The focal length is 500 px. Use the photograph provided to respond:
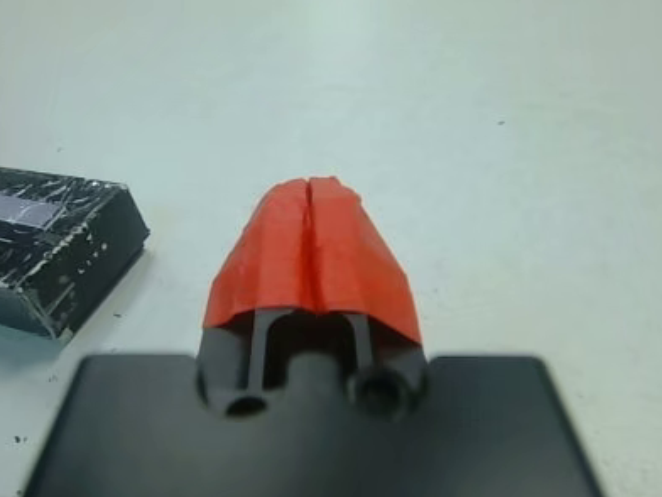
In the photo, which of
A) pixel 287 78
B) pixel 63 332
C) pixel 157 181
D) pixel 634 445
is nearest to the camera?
pixel 634 445

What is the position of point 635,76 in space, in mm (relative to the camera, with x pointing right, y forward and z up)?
(159, 269, 90)

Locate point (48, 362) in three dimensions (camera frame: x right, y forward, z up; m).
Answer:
(-0.094, 0.163, -0.038)

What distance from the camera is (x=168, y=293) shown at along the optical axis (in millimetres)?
180

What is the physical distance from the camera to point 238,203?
8.40 inches

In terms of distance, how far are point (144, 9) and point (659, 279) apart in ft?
1.376

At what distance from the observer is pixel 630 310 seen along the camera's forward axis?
16.1cm

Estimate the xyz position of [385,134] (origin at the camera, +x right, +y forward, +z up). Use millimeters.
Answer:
(26, 245, 55)

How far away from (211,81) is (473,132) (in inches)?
6.36

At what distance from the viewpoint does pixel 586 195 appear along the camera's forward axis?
0.665ft

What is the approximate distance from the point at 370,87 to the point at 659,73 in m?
0.151

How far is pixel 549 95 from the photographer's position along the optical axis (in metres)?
0.261

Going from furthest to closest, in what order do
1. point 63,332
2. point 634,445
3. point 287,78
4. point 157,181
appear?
point 287,78
point 157,181
point 63,332
point 634,445

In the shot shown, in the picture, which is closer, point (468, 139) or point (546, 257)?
point (546, 257)

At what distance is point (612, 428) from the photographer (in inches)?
5.30

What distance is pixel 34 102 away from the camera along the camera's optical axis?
0.304 metres

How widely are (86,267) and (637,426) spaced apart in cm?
17.2

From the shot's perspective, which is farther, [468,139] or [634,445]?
[468,139]

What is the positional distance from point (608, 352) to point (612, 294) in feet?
0.076

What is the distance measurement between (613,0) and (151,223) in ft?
1.129

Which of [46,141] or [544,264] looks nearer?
[544,264]

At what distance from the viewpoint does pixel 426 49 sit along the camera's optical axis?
0.314m

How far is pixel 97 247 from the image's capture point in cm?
17.4
